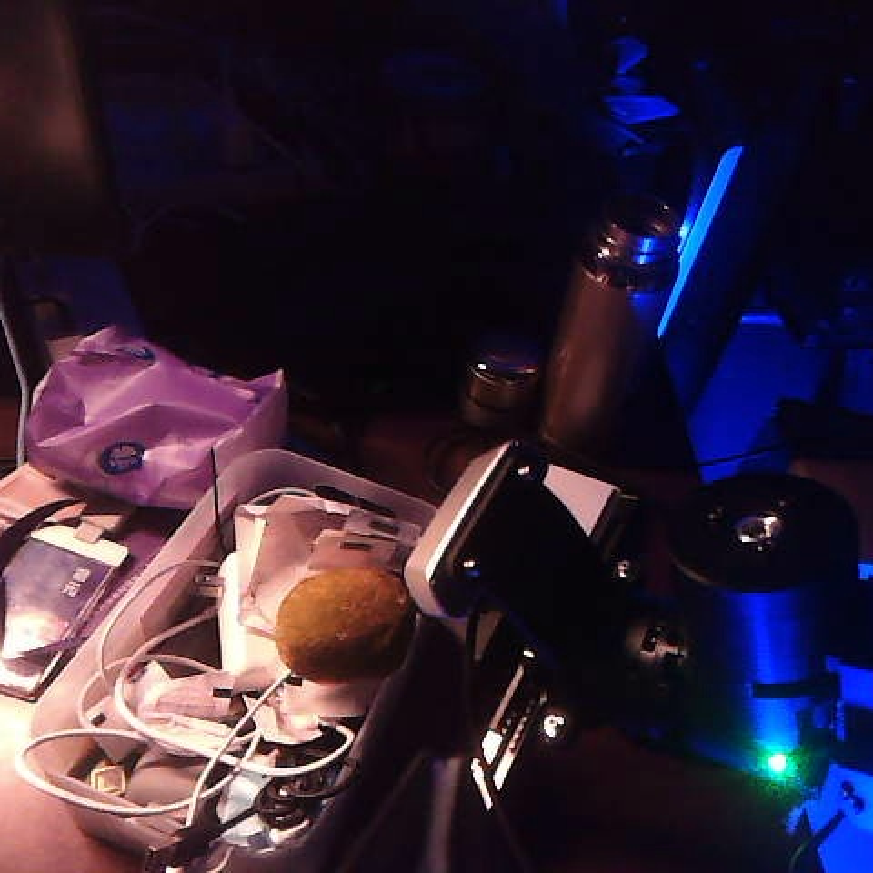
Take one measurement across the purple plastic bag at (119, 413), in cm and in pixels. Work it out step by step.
Physical size ~ 13.8 cm
Endpoints: (37, 392), (251, 449)
Apparent size = sqrt((251 - 37)**2 + (449 - 392)**2) = 221 px
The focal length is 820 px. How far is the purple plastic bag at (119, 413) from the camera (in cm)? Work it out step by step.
Depth = focal length * physical size / apparent size = 820 * 13.8 / 221 = 51.2 cm
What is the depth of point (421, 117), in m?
0.881
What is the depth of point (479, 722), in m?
0.341
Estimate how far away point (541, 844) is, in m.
0.481
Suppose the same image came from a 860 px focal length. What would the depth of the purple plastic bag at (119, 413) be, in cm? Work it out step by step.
Depth = focal length * physical size / apparent size = 860 * 13.8 / 221 = 53.7 cm
